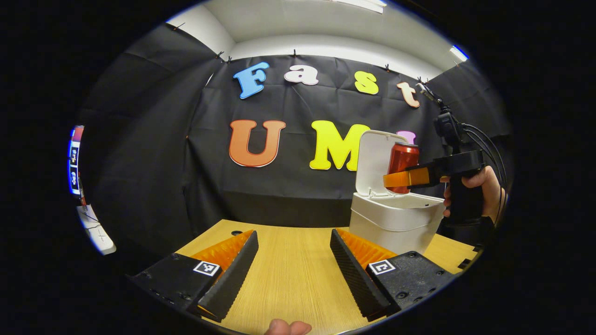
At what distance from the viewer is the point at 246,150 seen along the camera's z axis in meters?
0.738

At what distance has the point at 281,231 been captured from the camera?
614 mm

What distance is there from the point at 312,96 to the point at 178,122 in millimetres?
783

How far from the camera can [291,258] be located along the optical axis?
40.3 centimetres

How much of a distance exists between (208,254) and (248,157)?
0.694 metres

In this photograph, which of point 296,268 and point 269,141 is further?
point 269,141

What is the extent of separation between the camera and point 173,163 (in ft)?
1.883

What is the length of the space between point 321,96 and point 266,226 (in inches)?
34.02

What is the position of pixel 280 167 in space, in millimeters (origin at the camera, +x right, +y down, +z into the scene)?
(-78, -18, 737)

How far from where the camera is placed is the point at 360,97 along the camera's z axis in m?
0.786

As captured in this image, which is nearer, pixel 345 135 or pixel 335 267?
pixel 335 267

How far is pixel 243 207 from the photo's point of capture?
694 millimetres

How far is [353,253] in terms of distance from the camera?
0.095 metres

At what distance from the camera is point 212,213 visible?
0.699m

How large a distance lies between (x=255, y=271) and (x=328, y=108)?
3.001 ft

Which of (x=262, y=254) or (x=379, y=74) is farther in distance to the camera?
(x=379, y=74)

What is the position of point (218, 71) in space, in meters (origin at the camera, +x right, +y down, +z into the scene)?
(-0.563, -0.807, 0.729)

